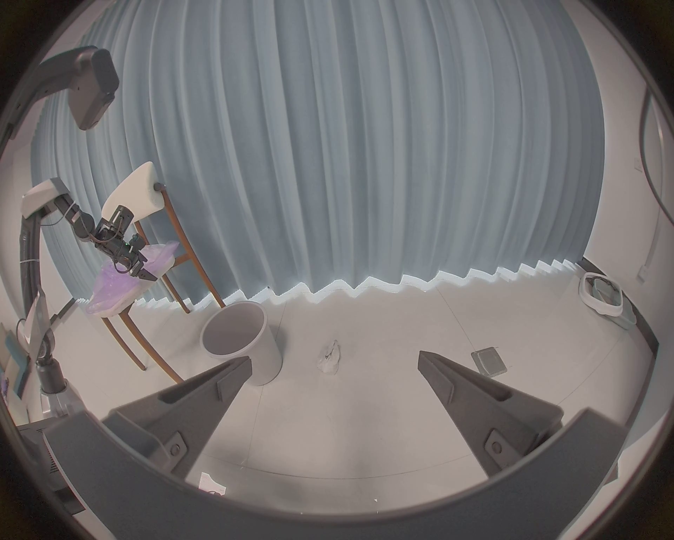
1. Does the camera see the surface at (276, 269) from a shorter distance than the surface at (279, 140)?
no
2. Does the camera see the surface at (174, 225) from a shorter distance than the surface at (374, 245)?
yes
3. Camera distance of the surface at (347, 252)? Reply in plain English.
I'd estimate 853 millimetres.
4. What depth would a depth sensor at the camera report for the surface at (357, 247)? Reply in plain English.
819 millimetres, roughly.
